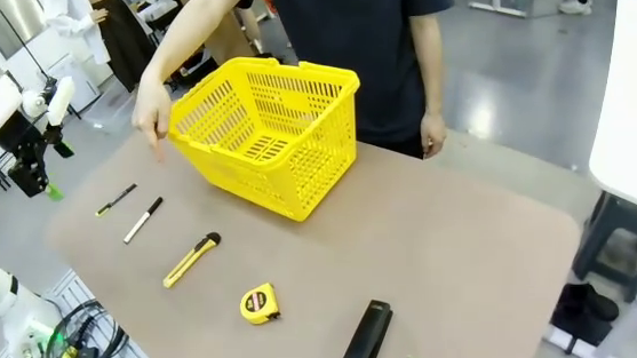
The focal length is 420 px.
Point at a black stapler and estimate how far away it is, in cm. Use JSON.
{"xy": [363, 350], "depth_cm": 54.3}
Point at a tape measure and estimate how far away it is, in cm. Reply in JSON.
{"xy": [259, 307], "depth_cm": 66.0}
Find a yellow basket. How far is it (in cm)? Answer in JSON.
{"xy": [263, 127], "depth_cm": 95.1}
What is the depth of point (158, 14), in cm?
287.3
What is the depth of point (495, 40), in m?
2.462
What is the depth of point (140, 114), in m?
0.694
